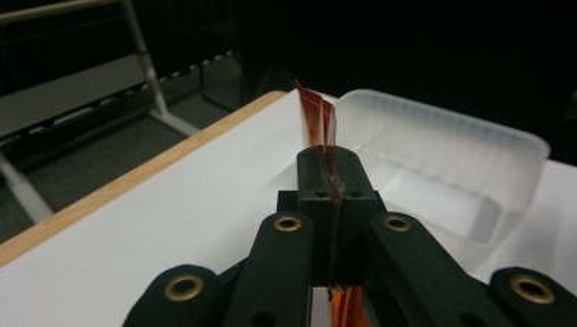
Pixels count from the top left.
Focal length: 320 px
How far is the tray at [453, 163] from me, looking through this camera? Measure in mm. Looks like 398 millimeters.
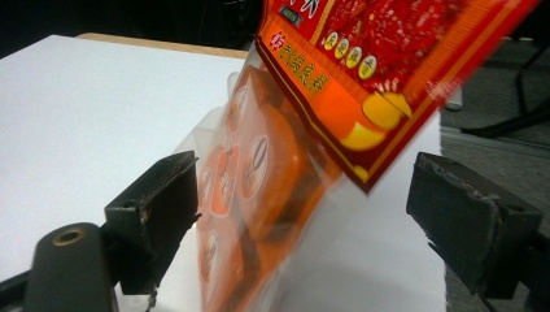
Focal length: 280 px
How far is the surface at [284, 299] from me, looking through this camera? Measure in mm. Looks like 227 millimeters.
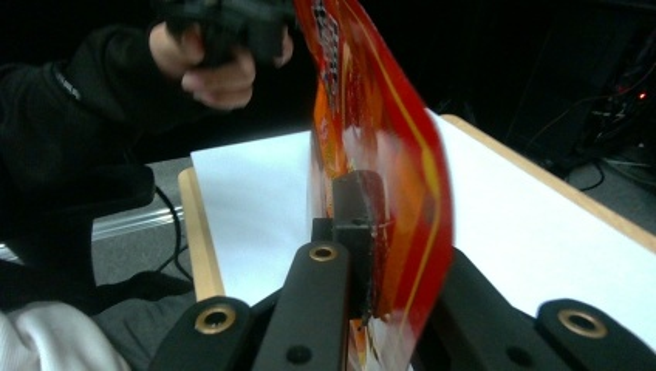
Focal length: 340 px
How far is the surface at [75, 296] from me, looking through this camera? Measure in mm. Looks like 397 millimeters.
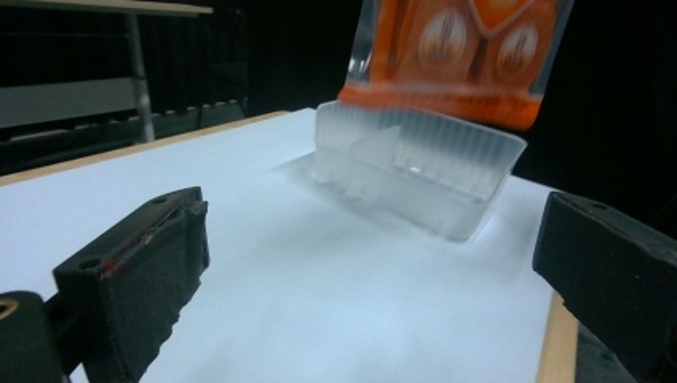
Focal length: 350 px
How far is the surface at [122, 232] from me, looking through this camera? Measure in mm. Looks like 67 millimeters.
